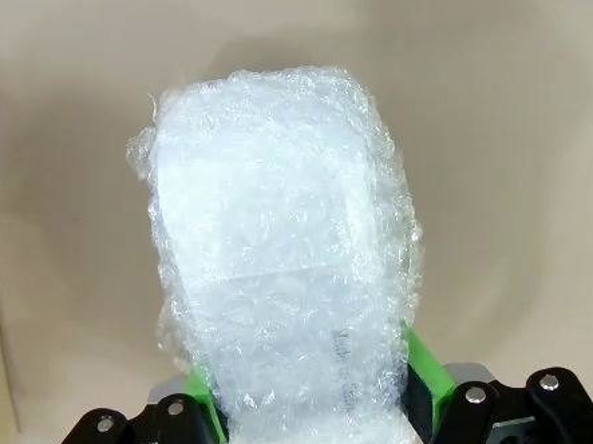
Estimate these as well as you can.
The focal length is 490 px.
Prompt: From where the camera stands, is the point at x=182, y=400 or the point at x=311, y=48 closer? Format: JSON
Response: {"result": "point at x=182, y=400"}

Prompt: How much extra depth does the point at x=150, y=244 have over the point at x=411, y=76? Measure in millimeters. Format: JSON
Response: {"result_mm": 34}

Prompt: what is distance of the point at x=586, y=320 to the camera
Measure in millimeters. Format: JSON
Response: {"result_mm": 202}

